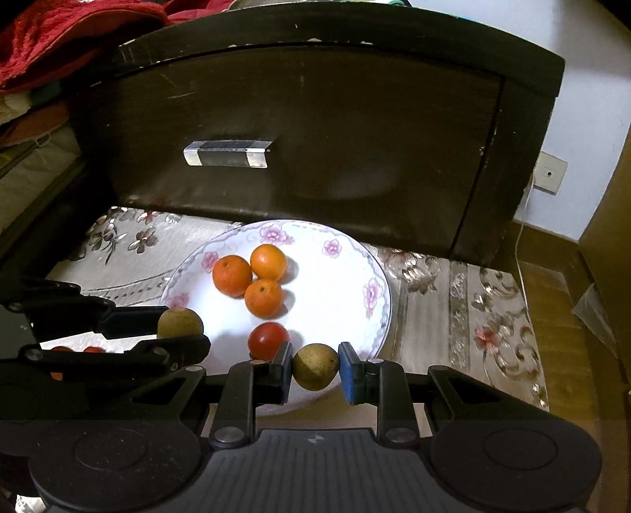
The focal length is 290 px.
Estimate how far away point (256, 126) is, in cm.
22.8
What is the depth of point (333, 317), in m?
0.228
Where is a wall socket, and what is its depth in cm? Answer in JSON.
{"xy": [551, 168], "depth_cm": 47.1}
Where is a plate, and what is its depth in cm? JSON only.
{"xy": [336, 289], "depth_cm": 24.4}
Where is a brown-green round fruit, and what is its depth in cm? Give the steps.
Pixel: (316, 362)
Opposite edges: (315, 343), (315, 390)
Size in pixels = 390 - 343 = 47 px
Real size: about 2.2 cm
Distance from the camera = focal length * real size / size in pixels = 290 * 2.2 / 47 = 13.6 cm
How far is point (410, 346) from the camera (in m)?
0.216
